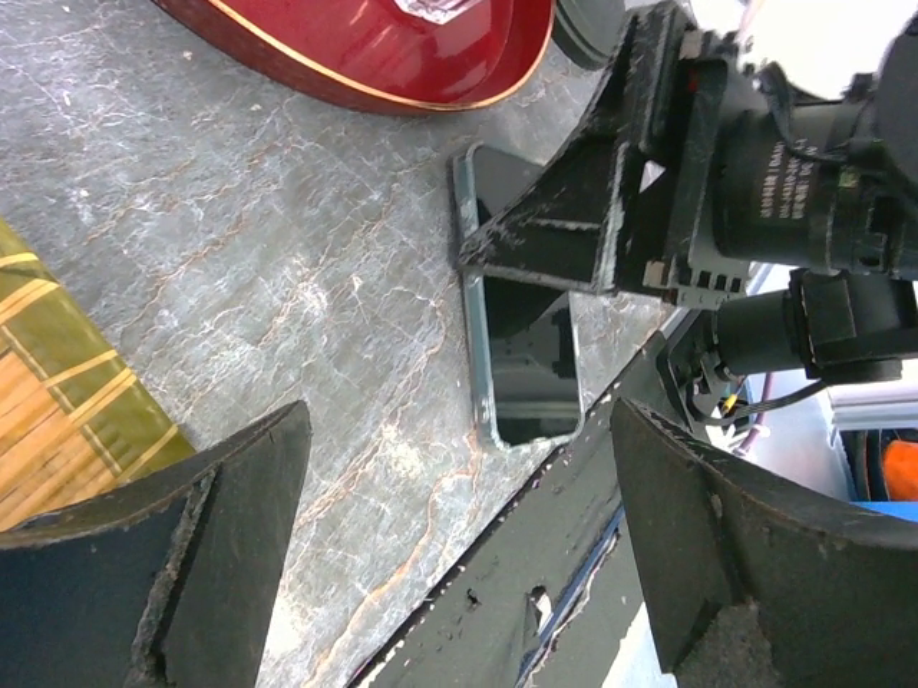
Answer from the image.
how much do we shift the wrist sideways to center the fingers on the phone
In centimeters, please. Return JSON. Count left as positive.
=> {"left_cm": -2.9}
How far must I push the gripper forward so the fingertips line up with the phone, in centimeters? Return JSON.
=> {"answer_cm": 10.4}
